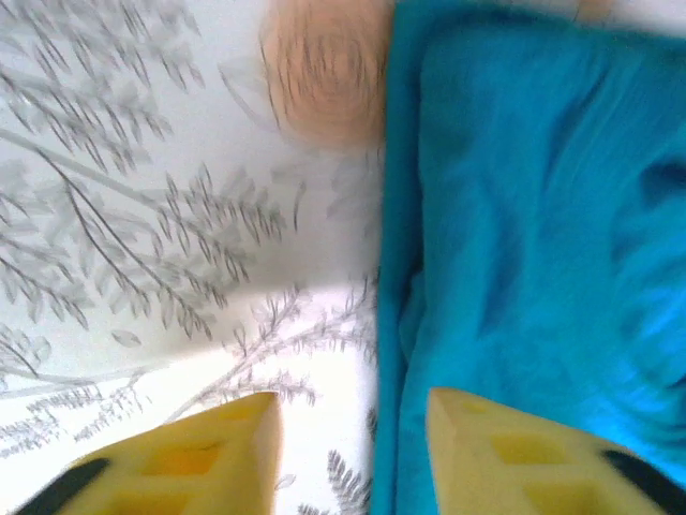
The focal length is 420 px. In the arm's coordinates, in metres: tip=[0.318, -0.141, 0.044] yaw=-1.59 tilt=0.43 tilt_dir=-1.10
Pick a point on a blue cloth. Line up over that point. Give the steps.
Blue cloth: pixel (532, 289)
Spot straight below the gripper: (315, 354)
Offset right in the image ≈ 0.059 m
Offset up in the image ≈ 0.018 m
Image right, in the arm's axes = (cos(yaw), sin(yaw)) = (cos(-1.59), sin(-1.59)) = (-0.019, -1.000)
Image up, in the arm's axes = (-sin(yaw), cos(yaw)) = (1.000, -0.019)
Move = offset right * image right + offset up * image up = 0.059 * (-0.019, -1.000) + 0.018 * (1.000, -0.019) = (0.017, -0.059) m
Goal = tip + move = (0.318, -0.141) + (0.017, -0.059) = (0.335, -0.200) m
Length of the move = sqrt(0.017^2 + (-0.059)^2) = 0.061 m
Already lined up (within 0.02 m)? 0.061 >= 0.02, so no
